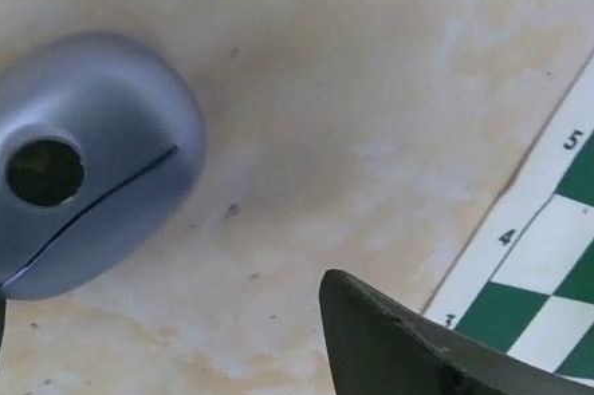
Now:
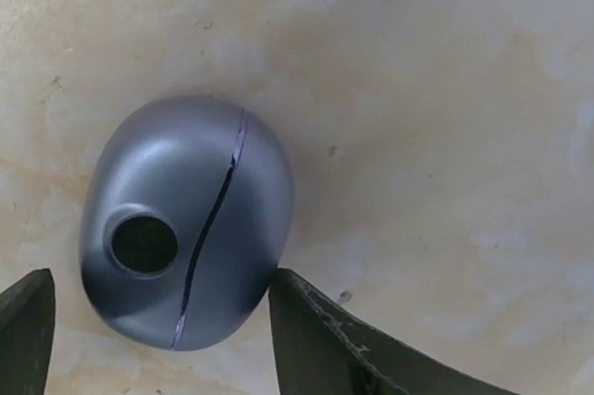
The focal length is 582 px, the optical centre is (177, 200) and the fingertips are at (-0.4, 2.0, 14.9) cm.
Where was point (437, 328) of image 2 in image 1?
[316, 236]
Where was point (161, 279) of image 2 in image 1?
[59, 213]
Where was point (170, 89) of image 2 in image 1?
out of view
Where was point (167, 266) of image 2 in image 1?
[67, 198]
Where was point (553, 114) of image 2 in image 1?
[427, 27]
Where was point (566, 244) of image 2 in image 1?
[423, 153]
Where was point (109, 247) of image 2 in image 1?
[3, 173]
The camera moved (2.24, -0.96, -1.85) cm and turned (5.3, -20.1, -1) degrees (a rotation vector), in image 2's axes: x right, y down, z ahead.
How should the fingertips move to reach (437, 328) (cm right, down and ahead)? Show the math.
Match in image 1: (316, 236)
Lens distortion: small
Corrected for the turn = (316, 236) rotated by (-5.3, 20.1, 1) degrees = (565, 307)
Disparity in x = 565 - 437 = 128 px
Pixels from centre = 565 - 177 = 388 px
Depth = (focal length * move right - pixels from centre * move ahead) / disparity = (582 * 2.24 - 388 * (-1.85)) / 128 = (1303.68 - (-717.8)) / 128 = 2021.48 / 128 = 15.8 cm
Right of the camera = (x - centre x) * depth / focal length = (437 - 177) * 15.8 / 582 = 7.1 cm
Down from the camera = (y - centre y) * depth / focal length = (328 - 200) * 15.8 / 582 = 3.5 cm
Offset = (right, down, depth) - fingertips = (7.1, 3.5, 15.8) - (-0.4, 2.0, 14.9) = (7.5, 1.5, 0.9) cm
Between the fingers? no
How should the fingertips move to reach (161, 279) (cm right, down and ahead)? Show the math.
Match in image 1: (59, 213)
Lens distortion: small
Corrected for the turn = (59, 213) rotated by (-5.3, 20.1, 1) degrees = (265, 267)
Disparity in x = 265 - 161 = 104 px
Pixels from centre = 265 - 177 = 88 px
Depth = (focal length * move right - pixels from centre * move ahead) / disparity = (582 * 2.24 - 88 * (-1.85)) / 104 = (1303.68 - (-162.8)) / 104 = 1466.48 / 104 = 14.1 cm
Right of the camera = (x - centre x) * depth / focal length = (161 - 177) * 14.1 / 582 = -0.4 cm
Down from the camera = (y - centre y) * depth / focal length = (279 - 200) * 14.1 / 582 = 1.9 cm
Offset = (right, down, depth) - fingertips = (-0.4, 1.9, 14.1) - (-0.4, 2.0, 14.9) = (0.0, -0.1, -0.8) cm
Between the fingers? yes
